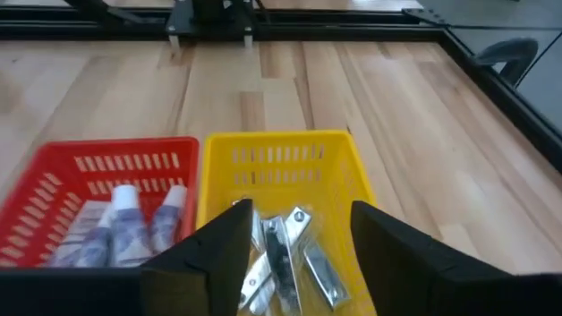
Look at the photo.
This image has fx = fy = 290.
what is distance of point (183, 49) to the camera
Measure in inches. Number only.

16.4

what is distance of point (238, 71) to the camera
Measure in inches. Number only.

15.2

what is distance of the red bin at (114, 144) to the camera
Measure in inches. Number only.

8.3

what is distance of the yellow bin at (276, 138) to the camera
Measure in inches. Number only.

8.9

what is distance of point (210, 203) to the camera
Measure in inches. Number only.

7.6

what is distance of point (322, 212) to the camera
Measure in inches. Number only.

9.5

